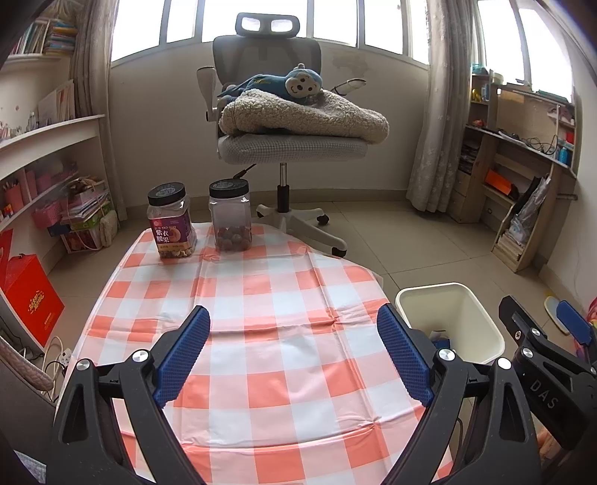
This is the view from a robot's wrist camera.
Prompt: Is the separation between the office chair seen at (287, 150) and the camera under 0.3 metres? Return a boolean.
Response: False

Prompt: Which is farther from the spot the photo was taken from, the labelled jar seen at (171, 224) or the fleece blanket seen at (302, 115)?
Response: The fleece blanket

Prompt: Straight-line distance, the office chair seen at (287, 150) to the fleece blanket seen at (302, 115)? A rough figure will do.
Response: 11 centimetres

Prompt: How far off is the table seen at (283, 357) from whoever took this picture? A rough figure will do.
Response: 32 centimetres

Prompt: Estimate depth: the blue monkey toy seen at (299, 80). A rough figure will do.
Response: 55 centimetres

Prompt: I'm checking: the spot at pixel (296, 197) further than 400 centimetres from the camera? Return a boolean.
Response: False

